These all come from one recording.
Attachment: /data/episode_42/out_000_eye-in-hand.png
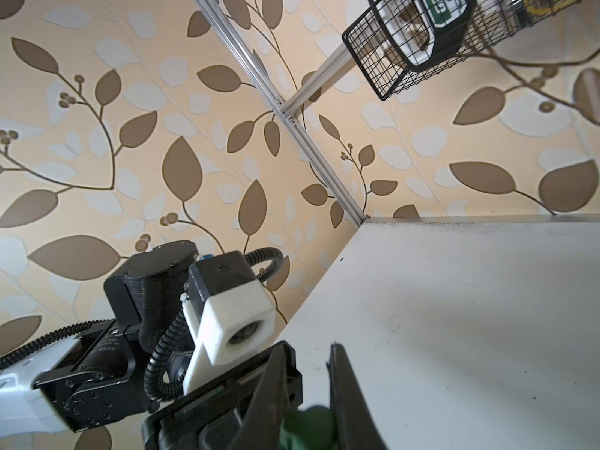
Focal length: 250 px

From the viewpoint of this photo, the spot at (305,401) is 19.4 inches away.
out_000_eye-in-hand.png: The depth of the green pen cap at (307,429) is 2.5 inches.
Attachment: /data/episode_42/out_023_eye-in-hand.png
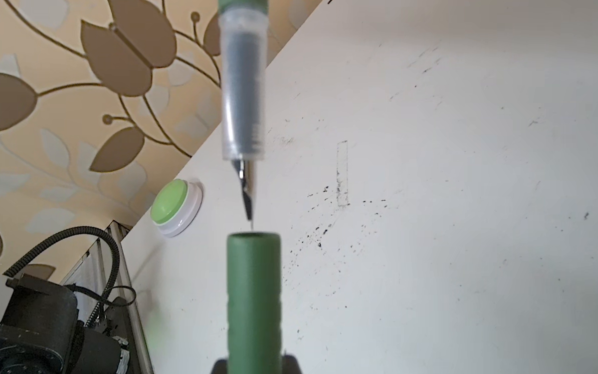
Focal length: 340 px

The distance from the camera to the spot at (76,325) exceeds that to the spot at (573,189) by 3.1 inches.
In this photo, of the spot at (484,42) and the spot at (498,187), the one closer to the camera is the spot at (498,187).
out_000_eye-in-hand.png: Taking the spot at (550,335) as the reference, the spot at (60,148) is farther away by 9.7 inches.
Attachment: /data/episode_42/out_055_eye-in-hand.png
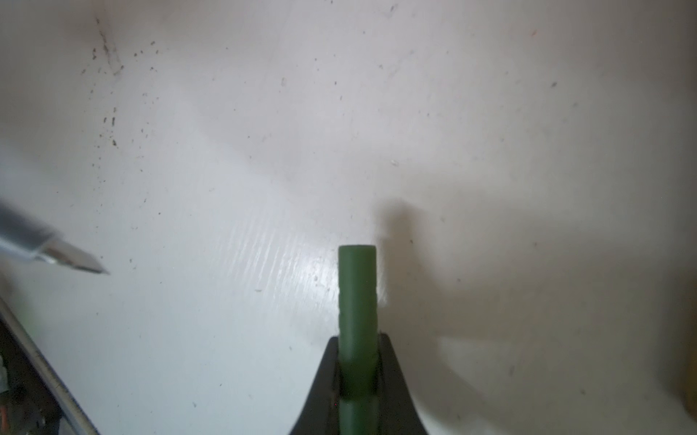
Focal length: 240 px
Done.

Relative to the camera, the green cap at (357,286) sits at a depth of 2.9 inches.
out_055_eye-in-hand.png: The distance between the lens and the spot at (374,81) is 3.7 inches.
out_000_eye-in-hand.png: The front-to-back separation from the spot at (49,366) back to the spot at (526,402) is 2.4 inches.
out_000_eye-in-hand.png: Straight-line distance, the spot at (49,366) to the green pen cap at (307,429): 11.1 inches.
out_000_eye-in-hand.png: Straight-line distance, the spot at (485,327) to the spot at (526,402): 3.8 inches.
